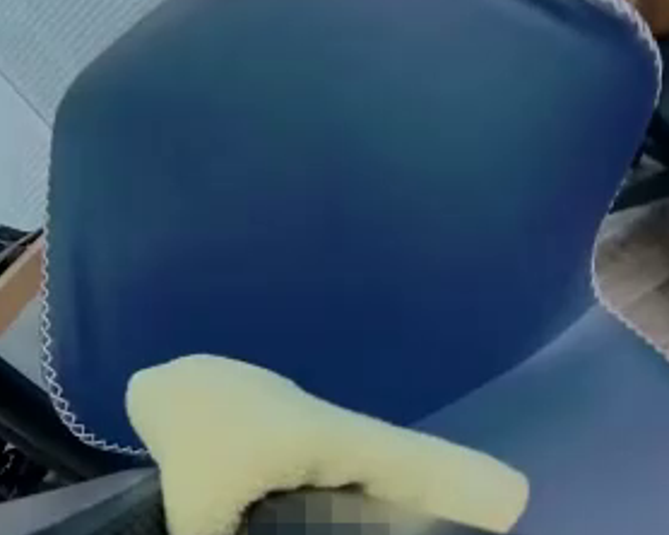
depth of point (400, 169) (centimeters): 22
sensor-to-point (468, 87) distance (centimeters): 21
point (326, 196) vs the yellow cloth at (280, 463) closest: yellow cloth at (280, 463)
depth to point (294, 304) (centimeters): 24
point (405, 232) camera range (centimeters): 23
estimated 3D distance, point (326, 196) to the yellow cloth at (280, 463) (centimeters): 16
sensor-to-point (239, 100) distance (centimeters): 20
